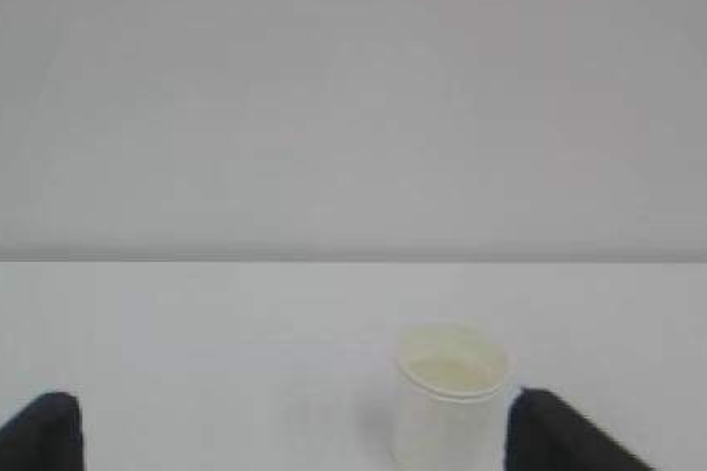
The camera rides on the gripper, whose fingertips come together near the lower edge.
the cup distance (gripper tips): 423 mm
